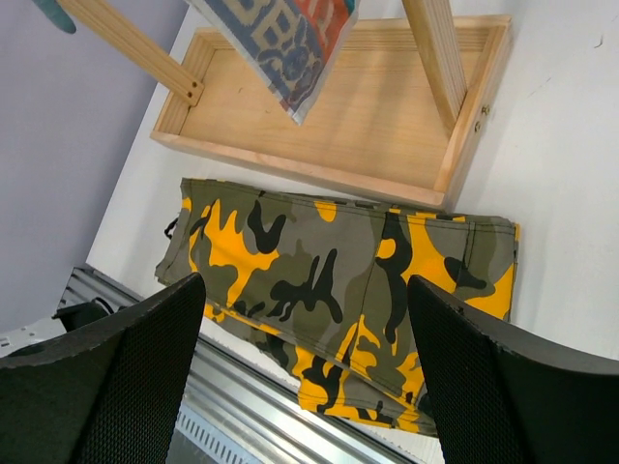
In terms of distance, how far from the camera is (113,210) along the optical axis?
2.662 ft

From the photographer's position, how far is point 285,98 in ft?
1.15

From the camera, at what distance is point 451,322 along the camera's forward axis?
10.1 cm

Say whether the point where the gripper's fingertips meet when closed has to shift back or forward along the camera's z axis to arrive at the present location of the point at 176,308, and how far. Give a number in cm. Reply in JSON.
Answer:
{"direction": "back", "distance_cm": 3.4}

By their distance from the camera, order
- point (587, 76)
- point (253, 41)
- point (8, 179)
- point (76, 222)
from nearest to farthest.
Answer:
point (253, 41) → point (587, 76) → point (8, 179) → point (76, 222)

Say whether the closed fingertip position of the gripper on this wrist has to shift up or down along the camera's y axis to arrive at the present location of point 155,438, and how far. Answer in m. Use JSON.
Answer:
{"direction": "down", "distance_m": 0.038}

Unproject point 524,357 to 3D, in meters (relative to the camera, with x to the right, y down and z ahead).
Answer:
(0.039, 0.023, 0.069)

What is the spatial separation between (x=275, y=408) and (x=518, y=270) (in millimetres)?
349

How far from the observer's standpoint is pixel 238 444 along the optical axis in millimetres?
518

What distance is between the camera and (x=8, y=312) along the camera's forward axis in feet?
2.46

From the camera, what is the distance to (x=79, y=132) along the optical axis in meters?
0.78

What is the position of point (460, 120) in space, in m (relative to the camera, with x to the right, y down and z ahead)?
(0.166, -0.124, 0.419)

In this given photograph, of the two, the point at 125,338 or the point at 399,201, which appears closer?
the point at 125,338

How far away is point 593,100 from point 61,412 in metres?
0.52

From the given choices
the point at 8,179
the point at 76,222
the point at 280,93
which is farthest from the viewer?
the point at 76,222

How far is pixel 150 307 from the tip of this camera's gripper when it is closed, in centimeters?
6.3

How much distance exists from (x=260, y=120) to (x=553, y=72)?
422mm

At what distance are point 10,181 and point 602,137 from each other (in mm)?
922

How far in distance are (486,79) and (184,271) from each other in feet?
1.65

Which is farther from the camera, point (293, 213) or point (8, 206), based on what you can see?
point (8, 206)

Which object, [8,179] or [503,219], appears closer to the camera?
[503,219]

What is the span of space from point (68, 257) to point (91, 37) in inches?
18.14

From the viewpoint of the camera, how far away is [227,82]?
71.4 cm

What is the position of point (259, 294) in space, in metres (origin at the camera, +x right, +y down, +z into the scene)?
(-0.072, 0.088, 0.531)

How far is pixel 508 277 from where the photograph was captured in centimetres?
36.7

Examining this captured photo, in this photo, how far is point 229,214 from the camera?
0.58 metres

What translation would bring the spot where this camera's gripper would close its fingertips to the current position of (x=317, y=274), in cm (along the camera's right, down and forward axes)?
(1.2, 3.8, 34.9)
